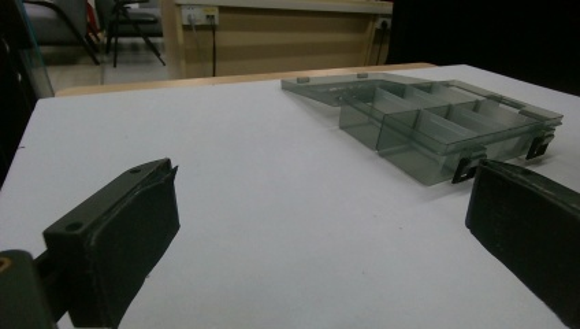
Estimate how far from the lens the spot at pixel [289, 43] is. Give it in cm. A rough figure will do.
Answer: Looking through the camera, the spot at pixel [289, 43] is about 159 centimetres away.
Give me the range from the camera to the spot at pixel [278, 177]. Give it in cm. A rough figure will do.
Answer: Along the camera's viewing axis, the spot at pixel [278, 177] is 24 centimetres out.
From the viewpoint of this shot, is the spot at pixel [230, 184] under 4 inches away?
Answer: no
